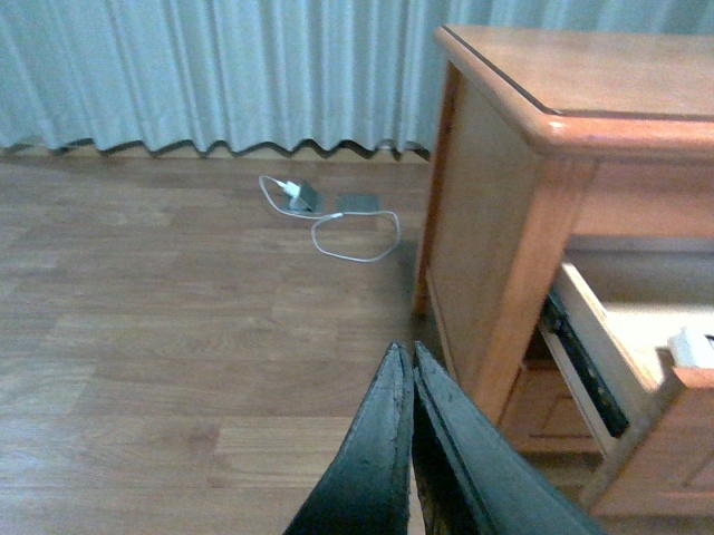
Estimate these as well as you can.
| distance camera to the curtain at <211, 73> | 141.1 cm. |
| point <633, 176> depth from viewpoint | 31.0 cm. |
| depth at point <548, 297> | 38.0 cm. |
